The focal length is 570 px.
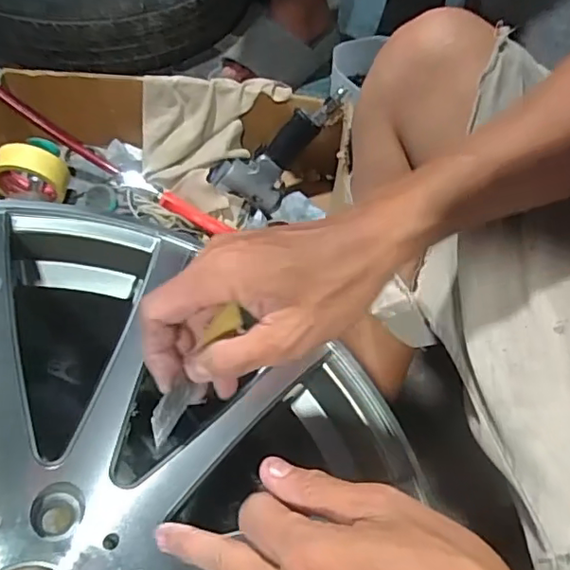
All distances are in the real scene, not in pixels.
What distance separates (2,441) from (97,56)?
776mm

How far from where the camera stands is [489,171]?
29.9 cm

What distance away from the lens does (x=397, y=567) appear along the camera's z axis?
22.7cm

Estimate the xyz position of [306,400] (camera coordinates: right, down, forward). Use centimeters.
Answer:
(1.6, 8.5, 41.9)

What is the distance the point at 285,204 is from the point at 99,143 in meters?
0.309

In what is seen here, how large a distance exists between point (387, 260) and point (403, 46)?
8.24 inches

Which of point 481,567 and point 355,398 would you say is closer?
point 481,567

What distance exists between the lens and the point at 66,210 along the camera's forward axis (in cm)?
39.0

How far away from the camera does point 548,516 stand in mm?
292

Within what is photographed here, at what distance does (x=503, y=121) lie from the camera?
312 mm

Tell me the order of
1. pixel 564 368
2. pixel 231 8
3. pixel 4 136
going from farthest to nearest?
pixel 231 8 > pixel 4 136 > pixel 564 368

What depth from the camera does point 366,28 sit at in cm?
106.4

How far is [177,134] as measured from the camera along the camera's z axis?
2.590 ft

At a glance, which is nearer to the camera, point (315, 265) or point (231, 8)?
point (315, 265)

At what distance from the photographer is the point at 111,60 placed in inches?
36.77

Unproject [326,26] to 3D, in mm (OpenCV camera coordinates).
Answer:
(75, -474, 1036)

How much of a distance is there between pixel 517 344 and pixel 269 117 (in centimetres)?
53.1

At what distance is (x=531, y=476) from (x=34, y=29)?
91.5cm

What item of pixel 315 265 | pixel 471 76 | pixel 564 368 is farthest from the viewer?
pixel 471 76

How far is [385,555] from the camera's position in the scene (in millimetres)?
231

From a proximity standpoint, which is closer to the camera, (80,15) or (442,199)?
(442,199)

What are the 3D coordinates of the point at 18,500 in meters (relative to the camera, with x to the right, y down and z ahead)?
(-0.153, 0.123, 0.328)

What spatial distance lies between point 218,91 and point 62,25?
297 mm
